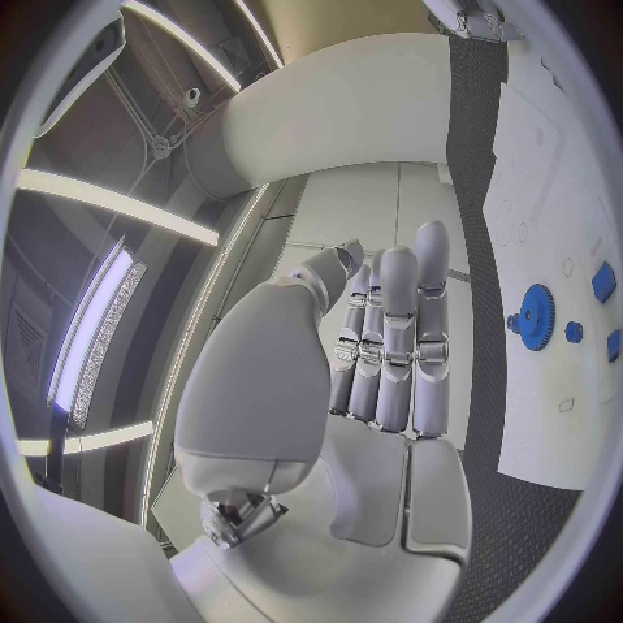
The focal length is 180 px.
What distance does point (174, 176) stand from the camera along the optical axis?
126.2cm

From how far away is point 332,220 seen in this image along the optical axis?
4.206ft

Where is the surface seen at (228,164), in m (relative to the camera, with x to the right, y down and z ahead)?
(-0.779, -1.098, 1.334)

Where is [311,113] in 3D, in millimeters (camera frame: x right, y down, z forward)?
(-4, -1073, 917)

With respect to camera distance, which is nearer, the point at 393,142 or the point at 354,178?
the point at 393,142

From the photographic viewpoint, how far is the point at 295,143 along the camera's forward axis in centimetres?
113.0

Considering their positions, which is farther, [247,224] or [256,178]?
[247,224]

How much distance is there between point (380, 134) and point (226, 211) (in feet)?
5.344

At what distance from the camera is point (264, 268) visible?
5.708ft

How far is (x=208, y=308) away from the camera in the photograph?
154.1 cm

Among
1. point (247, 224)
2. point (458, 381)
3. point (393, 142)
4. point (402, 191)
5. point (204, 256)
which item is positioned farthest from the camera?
point (247, 224)

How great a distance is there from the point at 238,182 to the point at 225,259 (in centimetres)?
64.4

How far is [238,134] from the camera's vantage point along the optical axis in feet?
3.606

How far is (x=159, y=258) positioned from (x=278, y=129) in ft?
4.436

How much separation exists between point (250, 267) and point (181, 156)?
1208 millimetres

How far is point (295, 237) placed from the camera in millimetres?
1353

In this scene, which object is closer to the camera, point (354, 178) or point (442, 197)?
point (442, 197)

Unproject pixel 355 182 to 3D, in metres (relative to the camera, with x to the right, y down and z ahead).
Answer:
(0.373, -0.879, 1.329)

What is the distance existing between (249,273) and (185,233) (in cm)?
80.6

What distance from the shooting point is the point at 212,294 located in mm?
1576

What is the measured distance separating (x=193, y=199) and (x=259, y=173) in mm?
723

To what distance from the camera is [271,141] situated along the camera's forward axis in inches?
44.65

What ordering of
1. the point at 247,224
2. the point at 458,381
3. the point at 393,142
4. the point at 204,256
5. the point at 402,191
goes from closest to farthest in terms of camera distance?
the point at 458,381
the point at 393,142
the point at 402,191
the point at 204,256
the point at 247,224
